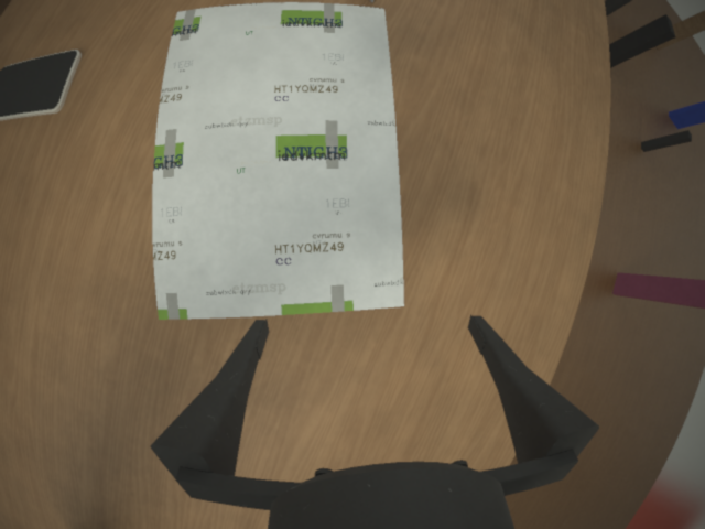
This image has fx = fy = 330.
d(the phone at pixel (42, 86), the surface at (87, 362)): 28.6 centimeters.
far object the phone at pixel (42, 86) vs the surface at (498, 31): The surface at (498, 31).
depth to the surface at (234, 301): 24.9 centimeters.
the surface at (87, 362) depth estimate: 22.3 centimeters.
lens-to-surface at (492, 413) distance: 30.1 centimeters.
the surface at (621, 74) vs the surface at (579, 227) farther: The surface at (621, 74).
